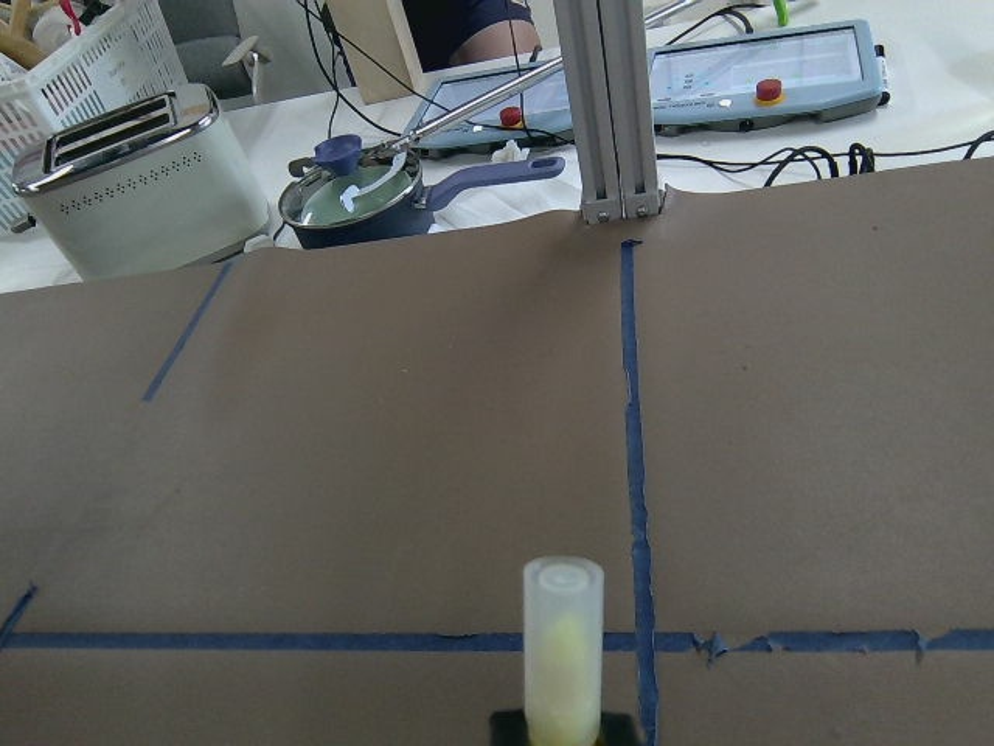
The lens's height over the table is 35.6 cm.
